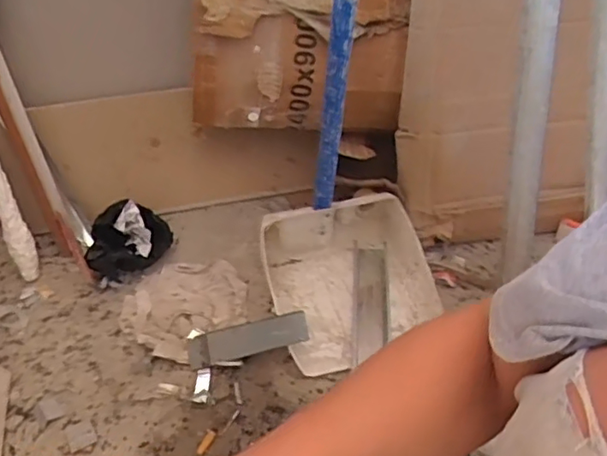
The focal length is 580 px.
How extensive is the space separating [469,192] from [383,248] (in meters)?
0.15

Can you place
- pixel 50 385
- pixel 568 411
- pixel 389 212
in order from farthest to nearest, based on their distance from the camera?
1. pixel 389 212
2. pixel 50 385
3. pixel 568 411

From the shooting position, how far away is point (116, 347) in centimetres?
77.4

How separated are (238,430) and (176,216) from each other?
380mm

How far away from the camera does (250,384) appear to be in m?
0.74

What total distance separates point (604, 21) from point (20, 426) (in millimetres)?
786

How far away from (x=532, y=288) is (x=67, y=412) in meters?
0.60

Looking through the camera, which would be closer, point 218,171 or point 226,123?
point 226,123

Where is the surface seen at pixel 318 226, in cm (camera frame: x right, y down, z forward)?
(2.3, -0.2, 87.2)

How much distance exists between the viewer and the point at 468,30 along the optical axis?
2.457ft

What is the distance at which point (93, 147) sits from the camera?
3.028 feet

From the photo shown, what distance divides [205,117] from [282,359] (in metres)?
0.36

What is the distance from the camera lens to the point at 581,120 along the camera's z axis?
829mm

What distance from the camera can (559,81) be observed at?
78.3cm

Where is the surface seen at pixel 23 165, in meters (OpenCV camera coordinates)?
(-0.407, -0.092, 0.848)

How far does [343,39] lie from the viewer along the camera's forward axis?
2.031 feet

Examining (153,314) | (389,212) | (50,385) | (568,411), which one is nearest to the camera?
(568,411)

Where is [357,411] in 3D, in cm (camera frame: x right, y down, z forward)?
(3.1, 10.6, 33.8)

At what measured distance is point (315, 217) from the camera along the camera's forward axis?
2.833ft

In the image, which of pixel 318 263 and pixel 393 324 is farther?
pixel 318 263

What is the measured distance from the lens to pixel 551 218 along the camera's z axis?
0.90m

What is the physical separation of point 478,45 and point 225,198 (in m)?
0.46

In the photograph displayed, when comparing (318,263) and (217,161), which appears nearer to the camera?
(318,263)
